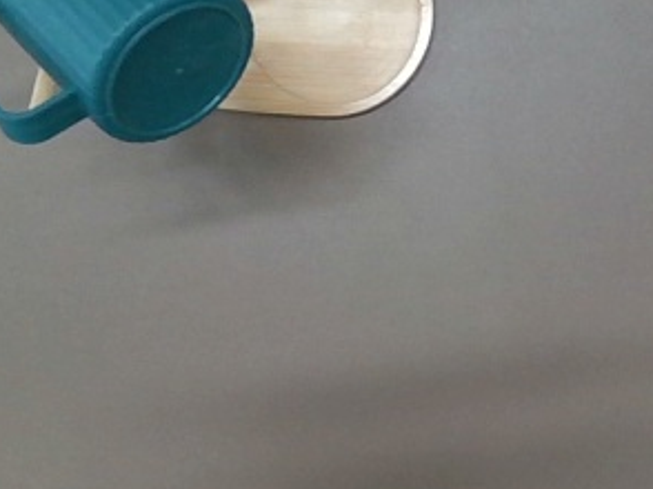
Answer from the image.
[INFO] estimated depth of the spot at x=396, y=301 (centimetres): 60
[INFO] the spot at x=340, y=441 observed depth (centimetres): 61
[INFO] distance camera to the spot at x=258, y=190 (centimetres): 60
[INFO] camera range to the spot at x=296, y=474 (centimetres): 62
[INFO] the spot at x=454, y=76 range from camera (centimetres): 58
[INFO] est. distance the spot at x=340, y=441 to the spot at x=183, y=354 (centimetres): 13
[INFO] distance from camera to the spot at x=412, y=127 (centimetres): 59
